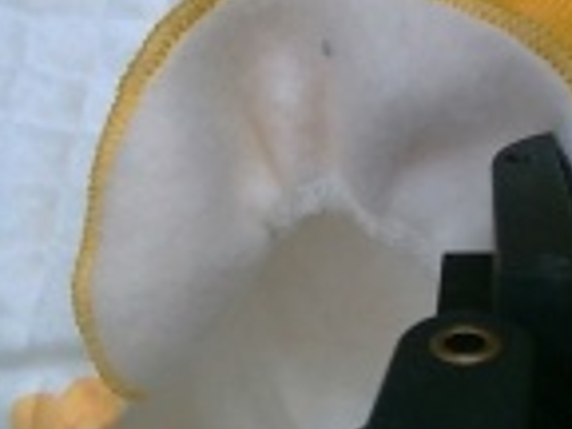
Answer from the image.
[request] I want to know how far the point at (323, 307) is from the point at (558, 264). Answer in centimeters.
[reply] About 15.4 centimeters.
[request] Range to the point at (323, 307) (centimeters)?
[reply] About 22.6 centimeters.
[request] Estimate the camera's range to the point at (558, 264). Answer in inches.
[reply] It's 2.9 inches away.
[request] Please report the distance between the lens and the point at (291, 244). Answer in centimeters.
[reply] That's 23.4 centimeters.
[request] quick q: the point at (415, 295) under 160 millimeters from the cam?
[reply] no
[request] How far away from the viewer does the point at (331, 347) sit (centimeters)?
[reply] About 22.1 centimeters.
